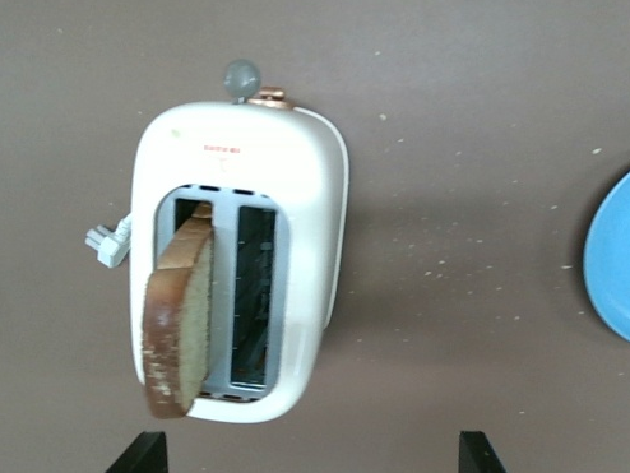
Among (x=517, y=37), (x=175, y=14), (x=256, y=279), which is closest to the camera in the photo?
(x=256, y=279)

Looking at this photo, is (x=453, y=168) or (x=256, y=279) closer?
(x=256, y=279)

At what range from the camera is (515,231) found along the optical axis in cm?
45.7

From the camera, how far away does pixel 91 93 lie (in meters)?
0.47

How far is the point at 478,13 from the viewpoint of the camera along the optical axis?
421mm

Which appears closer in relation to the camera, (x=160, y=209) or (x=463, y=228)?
(x=160, y=209)

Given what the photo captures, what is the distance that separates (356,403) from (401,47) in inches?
13.93

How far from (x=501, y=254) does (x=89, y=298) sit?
419mm

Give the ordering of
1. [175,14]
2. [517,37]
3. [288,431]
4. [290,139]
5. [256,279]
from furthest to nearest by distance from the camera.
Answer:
[288,431] → [175,14] → [517,37] → [256,279] → [290,139]

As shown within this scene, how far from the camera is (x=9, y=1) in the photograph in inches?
18.31

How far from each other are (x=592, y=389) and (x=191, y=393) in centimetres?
40.7

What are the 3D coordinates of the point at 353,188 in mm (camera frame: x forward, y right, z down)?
(466, 37, -45)

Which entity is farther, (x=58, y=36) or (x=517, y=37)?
(x=58, y=36)

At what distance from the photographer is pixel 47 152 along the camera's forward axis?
0.49 meters

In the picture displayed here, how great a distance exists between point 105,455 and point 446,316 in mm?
416

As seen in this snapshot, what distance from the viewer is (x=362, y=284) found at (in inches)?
19.13

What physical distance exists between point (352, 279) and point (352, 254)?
0.03m

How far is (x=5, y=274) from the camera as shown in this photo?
0.53 metres

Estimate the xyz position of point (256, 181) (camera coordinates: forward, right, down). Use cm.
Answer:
(31.1, -3.5, -3.4)

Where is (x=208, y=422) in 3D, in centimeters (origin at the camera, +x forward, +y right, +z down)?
(54.1, -11.6, 20.5)

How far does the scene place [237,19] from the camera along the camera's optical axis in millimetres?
446

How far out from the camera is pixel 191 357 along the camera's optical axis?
0.976 feet

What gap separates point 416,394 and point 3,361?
0.45m
